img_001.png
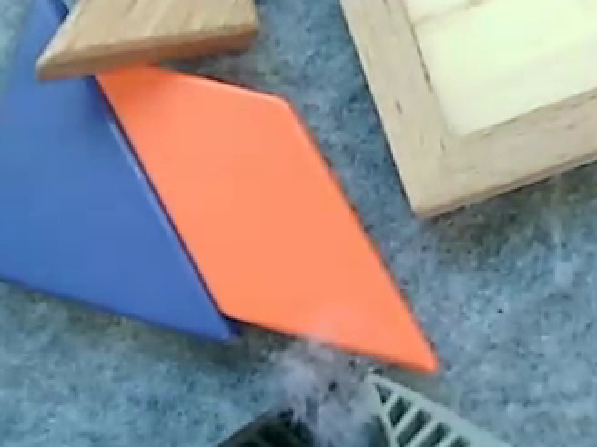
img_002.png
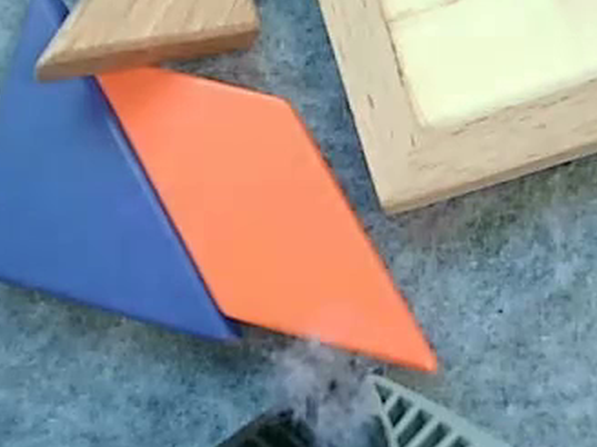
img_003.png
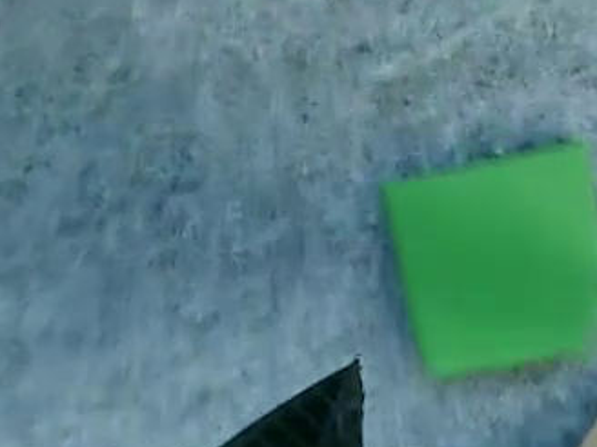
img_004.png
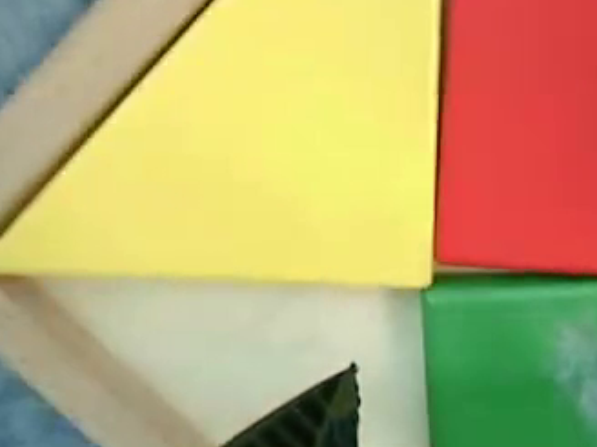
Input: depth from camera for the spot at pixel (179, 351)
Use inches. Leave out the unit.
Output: 5.4
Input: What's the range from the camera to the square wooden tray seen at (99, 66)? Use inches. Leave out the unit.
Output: 4.7
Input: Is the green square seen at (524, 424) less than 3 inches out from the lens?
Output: no
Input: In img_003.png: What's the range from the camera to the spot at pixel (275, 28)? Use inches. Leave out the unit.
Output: 5.8
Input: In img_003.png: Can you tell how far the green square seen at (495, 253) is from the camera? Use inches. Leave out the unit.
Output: 5.4
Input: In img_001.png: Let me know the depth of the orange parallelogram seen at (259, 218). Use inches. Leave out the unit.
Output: 5.1
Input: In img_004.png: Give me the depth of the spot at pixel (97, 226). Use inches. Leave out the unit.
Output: 4.9
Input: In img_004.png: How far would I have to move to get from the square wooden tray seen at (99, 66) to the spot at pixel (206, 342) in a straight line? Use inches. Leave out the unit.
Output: 1.8
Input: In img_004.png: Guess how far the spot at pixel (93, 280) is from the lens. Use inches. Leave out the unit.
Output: 5.3
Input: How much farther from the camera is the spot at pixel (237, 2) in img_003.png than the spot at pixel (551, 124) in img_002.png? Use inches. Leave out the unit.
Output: 1.0
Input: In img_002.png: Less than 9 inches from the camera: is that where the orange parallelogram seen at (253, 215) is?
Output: yes
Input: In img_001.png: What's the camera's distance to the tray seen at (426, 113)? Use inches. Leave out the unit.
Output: 5.0
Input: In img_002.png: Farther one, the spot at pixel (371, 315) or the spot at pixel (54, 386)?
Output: spot at pixel (54, 386)
